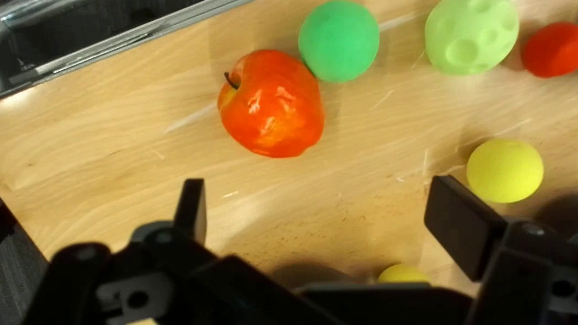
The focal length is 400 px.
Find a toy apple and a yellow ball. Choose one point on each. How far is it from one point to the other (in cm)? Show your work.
Toy apple: at (269, 101), depth ≈ 27.2 cm
Yellow ball: at (505, 164), depth ≈ 34.9 cm
Difference in the image plane ≈ 21.1 cm
Depth difference = 34.9 − 27.2 = 7.7 cm
Straight-line distance = √(difference in the image plane² + depth difference²) = √(21.1² + 7.7²) = 22.5 cm
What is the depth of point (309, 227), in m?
0.411
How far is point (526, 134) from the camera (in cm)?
39.2
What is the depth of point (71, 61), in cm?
35.7
